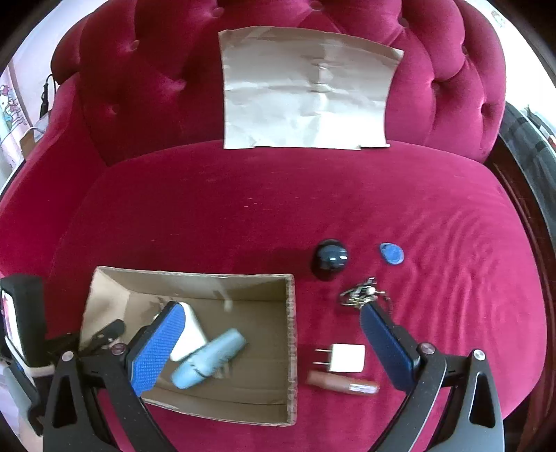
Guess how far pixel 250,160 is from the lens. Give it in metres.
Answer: roughly 0.349 metres
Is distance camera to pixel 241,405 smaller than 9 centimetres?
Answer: no
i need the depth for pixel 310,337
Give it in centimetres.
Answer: roughly 20.7 centimetres
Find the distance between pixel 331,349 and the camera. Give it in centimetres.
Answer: roughly 18.3 centimetres
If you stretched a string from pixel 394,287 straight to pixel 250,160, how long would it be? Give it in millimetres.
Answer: roughly 296 millimetres
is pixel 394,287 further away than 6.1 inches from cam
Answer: yes
